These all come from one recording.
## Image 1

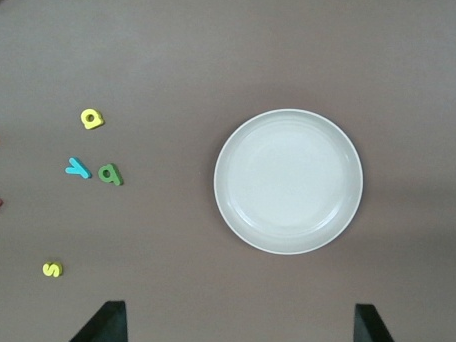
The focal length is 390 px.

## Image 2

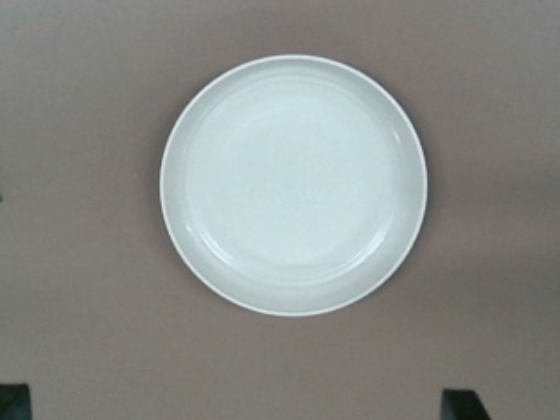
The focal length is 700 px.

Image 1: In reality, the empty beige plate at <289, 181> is 19.9 cm wide.
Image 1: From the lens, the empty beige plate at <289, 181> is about 53.6 cm away.
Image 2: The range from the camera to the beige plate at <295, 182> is 53.5 cm.
